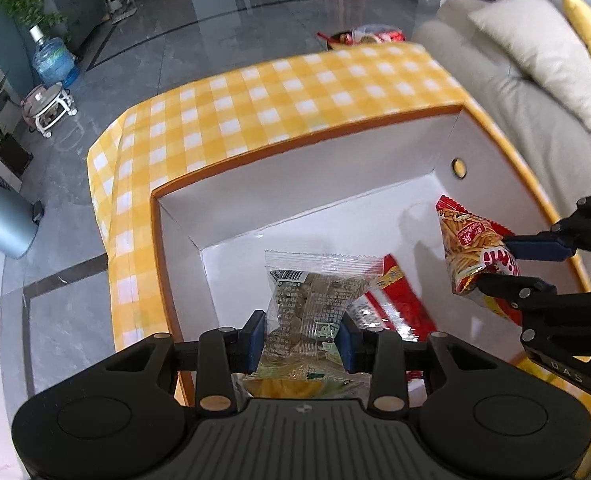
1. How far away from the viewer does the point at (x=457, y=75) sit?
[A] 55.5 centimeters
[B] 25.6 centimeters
A
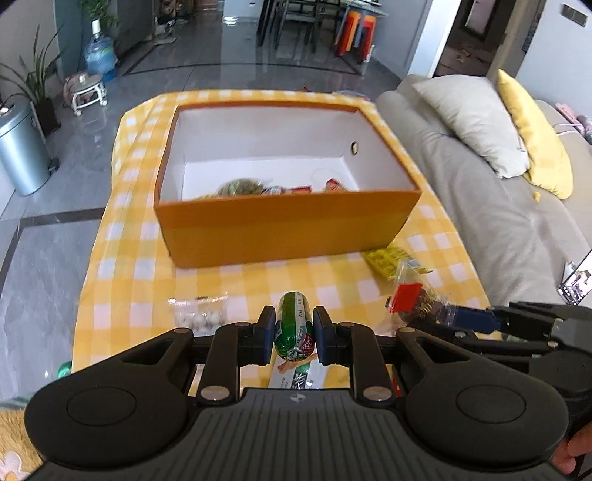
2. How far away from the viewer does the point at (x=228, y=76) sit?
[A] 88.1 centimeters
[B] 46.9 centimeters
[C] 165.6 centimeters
C
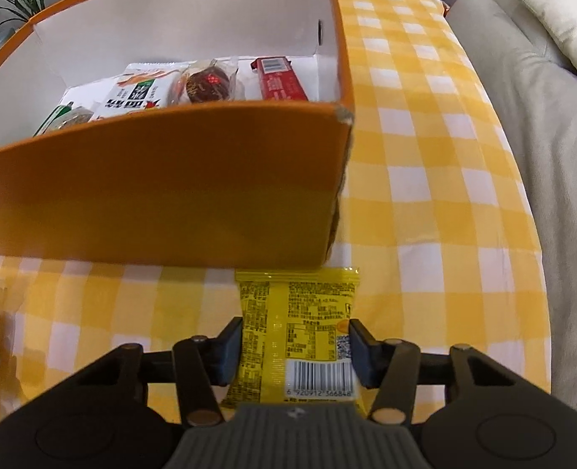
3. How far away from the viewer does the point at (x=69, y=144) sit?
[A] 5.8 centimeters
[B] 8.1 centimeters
B
